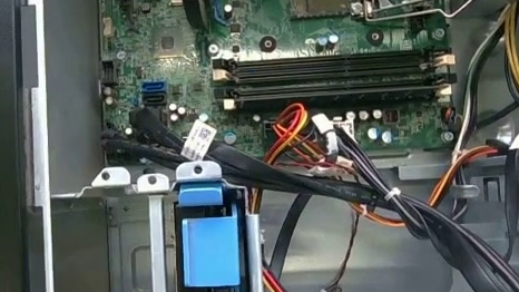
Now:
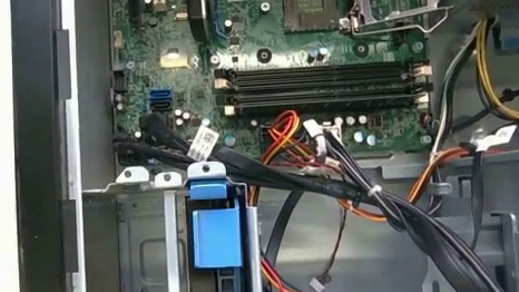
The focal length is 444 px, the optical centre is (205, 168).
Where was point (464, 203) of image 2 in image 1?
[493, 207]
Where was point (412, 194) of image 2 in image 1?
[433, 197]
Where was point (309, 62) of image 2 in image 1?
[317, 52]
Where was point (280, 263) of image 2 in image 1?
[285, 273]
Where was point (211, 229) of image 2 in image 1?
[203, 239]
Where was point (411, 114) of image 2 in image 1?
[431, 108]
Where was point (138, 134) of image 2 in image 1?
[129, 131]
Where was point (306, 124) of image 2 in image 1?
[315, 119]
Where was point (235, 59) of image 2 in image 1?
[236, 48]
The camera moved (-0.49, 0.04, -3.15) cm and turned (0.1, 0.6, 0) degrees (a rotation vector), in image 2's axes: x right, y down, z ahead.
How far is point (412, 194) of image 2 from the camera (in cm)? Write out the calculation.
In image 1: (433, 197)
Lens distortion: small
Without the rotation = (433, 197) rotated by (-0.1, -0.6, 0) degrees = (427, 198)
Parallax in x = 427 − 412 = 15 px
Pixels from centre = 427 − 205 = 222 px
Depth = (focal length × move right − pixels from centre × move ahead) / parallax = (444 × (-0.49) − 222 × (-3.15)) / 15 = (-217.56 − (-699.3)) / 15 = 481.74 / 15 = 32.1 cm
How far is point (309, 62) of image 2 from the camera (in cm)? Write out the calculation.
In image 1: (317, 52)
Lens distortion: small
Without the rotation = (317, 52) rotated by (-0.1, -0.6, 0) degrees = (312, 53)
Parallax in y = 53 − 62 = -9 px, too small to triangulate
Estimated depth ≈ 34.1 cm
